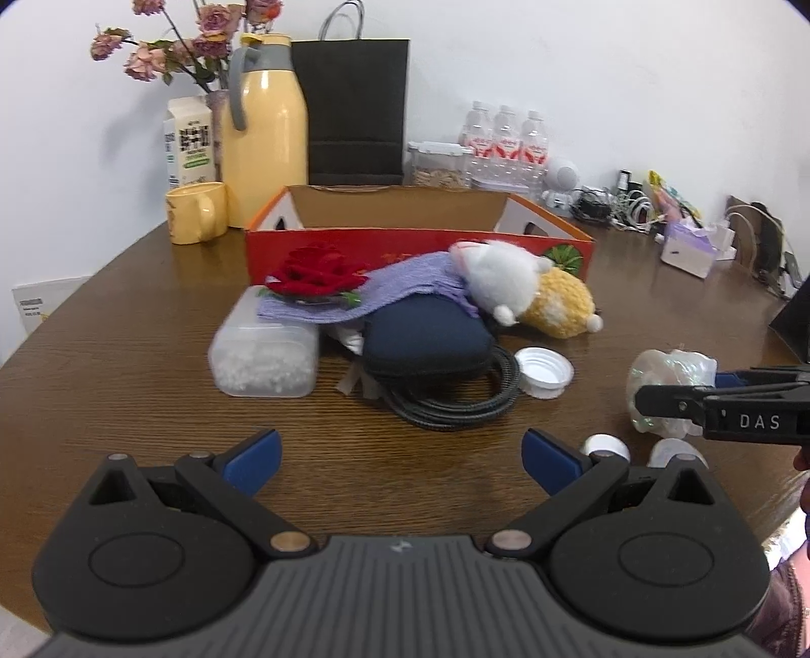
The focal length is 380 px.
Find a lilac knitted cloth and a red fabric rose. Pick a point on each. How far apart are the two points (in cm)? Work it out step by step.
Lilac knitted cloth: at (431, 273), depth ~ 24.8 cm
Red fabric rose: at (316, 270), depth ~ 22.0 cm
Offset in the image plane ~ 7.1 cm
Depth offset = 24.8 - 22.0 = 2.8 cm
Distance = sqrt(offset in the image plane**2 + depth offset**2) = sqrt(7.1**2 + 2.8**2) = 7.6 cm
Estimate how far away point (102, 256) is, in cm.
73.9
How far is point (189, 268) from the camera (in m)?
0.403
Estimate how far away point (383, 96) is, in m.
0.565
